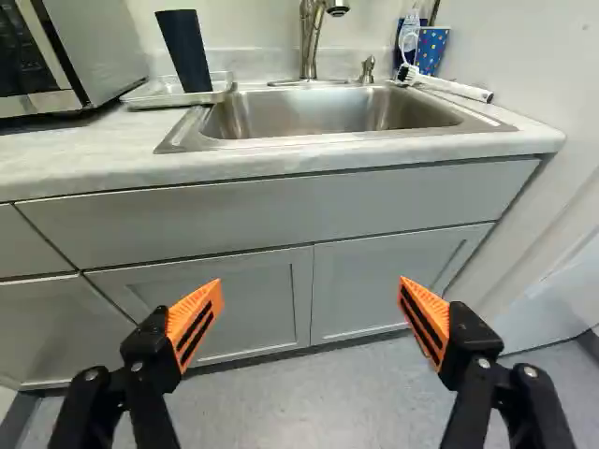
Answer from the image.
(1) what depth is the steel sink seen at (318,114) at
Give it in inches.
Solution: approx. 29.2 in
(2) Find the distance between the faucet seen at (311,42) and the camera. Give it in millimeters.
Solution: approx. 624 mm
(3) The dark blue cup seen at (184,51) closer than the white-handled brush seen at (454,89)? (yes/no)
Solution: yes
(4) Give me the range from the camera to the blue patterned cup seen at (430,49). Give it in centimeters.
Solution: approx. 65.3 cm
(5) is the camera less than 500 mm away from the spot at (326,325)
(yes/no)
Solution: no
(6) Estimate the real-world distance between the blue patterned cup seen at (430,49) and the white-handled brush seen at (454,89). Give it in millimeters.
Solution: approx. 158 mm
